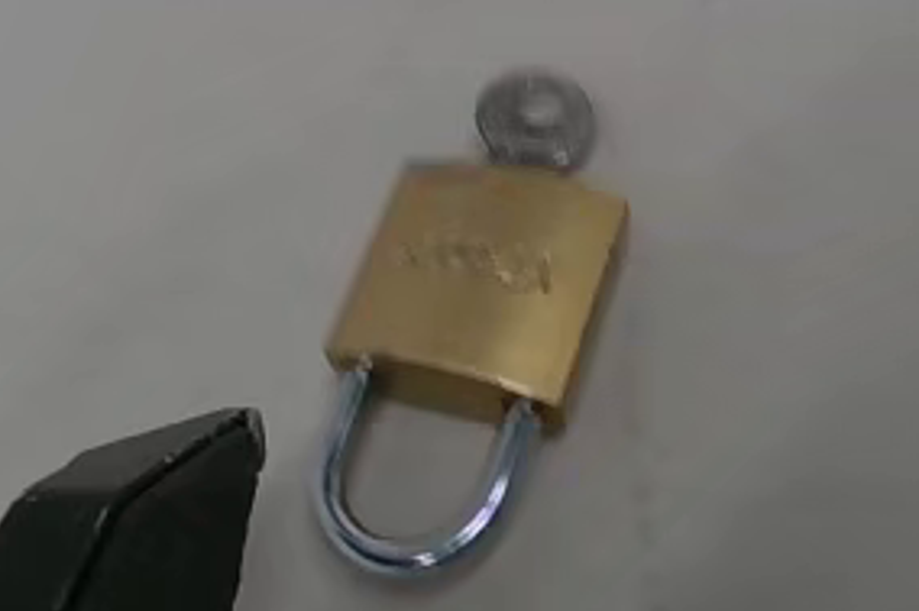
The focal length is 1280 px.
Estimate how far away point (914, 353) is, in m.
0.116
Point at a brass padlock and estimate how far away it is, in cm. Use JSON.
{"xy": [483, 282], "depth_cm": 11.8}
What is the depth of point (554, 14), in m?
0.138
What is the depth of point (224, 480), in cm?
9.6
